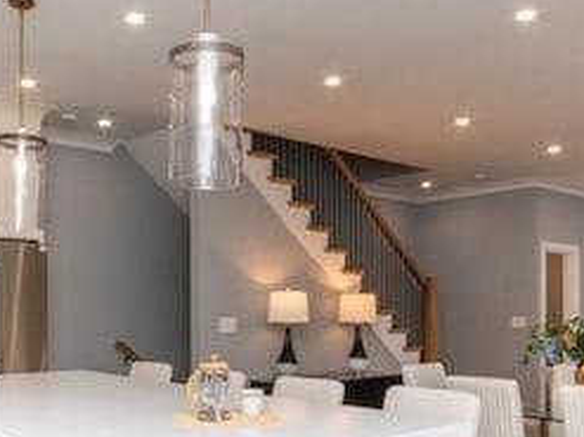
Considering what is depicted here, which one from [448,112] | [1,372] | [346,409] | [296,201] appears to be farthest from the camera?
[296,201]

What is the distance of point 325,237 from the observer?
7.05m

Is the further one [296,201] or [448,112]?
[296,201]

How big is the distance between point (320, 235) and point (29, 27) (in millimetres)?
3660

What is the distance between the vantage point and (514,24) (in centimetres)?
418

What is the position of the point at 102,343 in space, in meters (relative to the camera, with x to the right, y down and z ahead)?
(-1.64, 1.09, 6.28)

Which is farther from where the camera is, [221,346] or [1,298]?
[221,346]

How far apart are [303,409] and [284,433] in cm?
56

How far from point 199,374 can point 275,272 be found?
4184 millimetres

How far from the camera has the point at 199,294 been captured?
19.9 feet

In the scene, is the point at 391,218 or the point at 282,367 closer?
the point at 282,367

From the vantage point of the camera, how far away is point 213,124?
2.67 metres

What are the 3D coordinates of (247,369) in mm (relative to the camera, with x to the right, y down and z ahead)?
(-401, 1331, 6426)

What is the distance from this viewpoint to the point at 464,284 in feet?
30.8

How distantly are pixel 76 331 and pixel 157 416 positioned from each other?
3871mm

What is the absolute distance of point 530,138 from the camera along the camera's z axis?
6.79m

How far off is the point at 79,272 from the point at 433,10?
3645mm

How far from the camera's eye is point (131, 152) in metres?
6.59

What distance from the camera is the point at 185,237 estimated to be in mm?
7051

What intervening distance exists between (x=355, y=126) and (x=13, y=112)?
105 inches

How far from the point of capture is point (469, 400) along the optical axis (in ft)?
9.64

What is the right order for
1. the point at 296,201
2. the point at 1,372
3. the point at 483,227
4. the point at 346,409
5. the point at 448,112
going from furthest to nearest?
the point at 483,227 → the point at 296,201 → the point at 448,112 → the point at 1,372 → the point at 346,409

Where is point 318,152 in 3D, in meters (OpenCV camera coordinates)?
(0.22, -0.60, 7.35)
